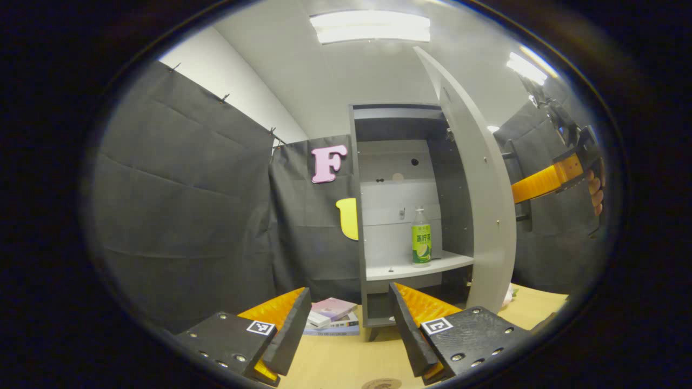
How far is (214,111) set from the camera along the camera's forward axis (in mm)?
745

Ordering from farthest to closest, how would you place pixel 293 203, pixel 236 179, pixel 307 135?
pixel 307 135 → pixel 293 203 → pixel 236 179

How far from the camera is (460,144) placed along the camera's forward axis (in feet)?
1.558

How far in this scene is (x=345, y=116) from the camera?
2.929m

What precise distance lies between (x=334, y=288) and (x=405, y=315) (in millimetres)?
1050

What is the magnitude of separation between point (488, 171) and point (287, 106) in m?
3.046

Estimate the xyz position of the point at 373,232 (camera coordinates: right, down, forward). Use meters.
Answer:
(0.126, 0.186, 0.741)

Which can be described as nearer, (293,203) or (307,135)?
(293,203)

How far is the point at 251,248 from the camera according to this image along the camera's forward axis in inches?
36.48

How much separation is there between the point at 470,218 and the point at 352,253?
753 millimetres

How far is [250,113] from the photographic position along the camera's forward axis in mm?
1549

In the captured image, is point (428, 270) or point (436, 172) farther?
point (436, 172)

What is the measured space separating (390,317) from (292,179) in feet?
3.956

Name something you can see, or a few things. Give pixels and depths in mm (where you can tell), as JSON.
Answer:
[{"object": "cabinet shelf", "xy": [416, 266], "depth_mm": 491}, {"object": "wooden table", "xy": [346, 362]}, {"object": "bottle", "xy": [421, 237], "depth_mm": 493}, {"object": "round coaster", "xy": [381, 384]}, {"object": "cabinet door", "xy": [481, 178], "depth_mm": 385}]

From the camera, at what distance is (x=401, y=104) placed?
0.583 m

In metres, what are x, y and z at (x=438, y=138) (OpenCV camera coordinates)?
(0.422, -0.291, 0.660)

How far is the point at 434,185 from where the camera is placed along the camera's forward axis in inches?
30.12

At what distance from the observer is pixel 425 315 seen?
0.258 ft
